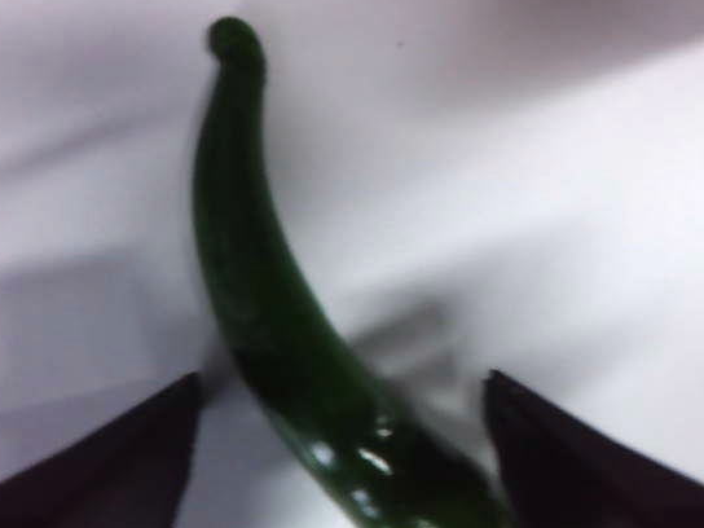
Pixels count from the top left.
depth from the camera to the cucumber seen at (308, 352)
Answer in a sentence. I'd estimate 11.8 cm.
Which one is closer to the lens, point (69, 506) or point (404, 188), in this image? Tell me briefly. Point (69, 506), it seems.
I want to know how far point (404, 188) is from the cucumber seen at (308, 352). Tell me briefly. Close to 5.2 cm.
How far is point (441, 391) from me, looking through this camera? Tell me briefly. About 14.8 cm.
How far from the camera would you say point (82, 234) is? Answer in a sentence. Its depth is about 13.5 cm.
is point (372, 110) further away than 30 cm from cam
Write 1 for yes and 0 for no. 0
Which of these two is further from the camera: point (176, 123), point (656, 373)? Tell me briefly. point (656, 373)
